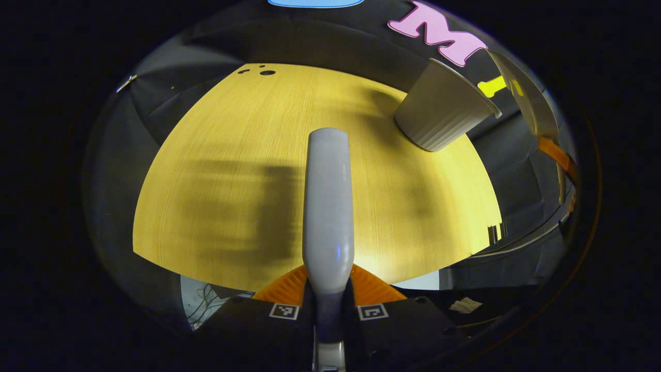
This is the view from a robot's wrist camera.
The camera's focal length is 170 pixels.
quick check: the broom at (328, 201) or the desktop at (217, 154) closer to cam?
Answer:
the broom
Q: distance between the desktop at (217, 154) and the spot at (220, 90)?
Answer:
283 millimeters
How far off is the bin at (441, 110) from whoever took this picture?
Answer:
253 millimeters
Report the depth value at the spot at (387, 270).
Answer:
220 millimeters
